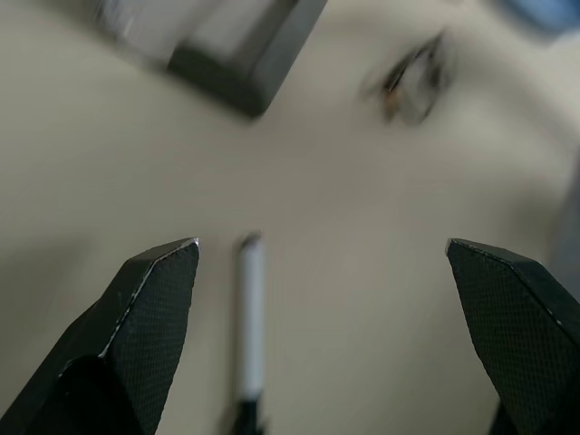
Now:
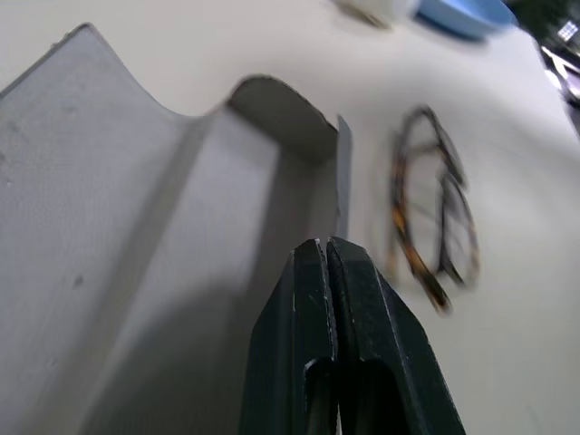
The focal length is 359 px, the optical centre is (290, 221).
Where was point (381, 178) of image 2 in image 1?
[383, 75]
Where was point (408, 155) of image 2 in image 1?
[409, 77]
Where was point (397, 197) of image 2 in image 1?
[387, 86]
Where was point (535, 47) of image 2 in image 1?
out of view
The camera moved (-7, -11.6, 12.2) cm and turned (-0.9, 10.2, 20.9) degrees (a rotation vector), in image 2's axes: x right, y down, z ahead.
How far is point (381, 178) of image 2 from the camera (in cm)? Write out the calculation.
Match in image 1: (383, 75)
Lens distortion: small
Corrected for the turn = (383, 75) rotated by (0.9, -10.2, -20.9) degrees = (261, 59)
Disparity in x = 261 - 381 = -120 px
Pixels from centre = 261 - 290 = -29 px
Depth = (focal length * move right - pixels from centre * move ahead) / disparity = (359 * (-7) - (-29) * 12.2) / (-120) = (-2513 - (-353.8)) / (-120) = -2159.2 / (-120) = 18.0 cm
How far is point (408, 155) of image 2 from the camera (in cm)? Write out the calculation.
Match in image 1: (409, 77)
Lens distortion: small
Corrected for the turn = (409, 77) rotated by (0.9, -10.2, -20.9) degrees = (285, 54)
Disparity in x = 285 - 408 = -123 px
Pixels from centre = 285 - 290 = -5 px
Depth = (focal length * move right - pixels from centre * move ahead) / disparity = (359 * (-7) - (-5) * 12.2) / (-123) = (-2513 - (-61)) / (-123) = -2452 / (-123) = 19.9 cm
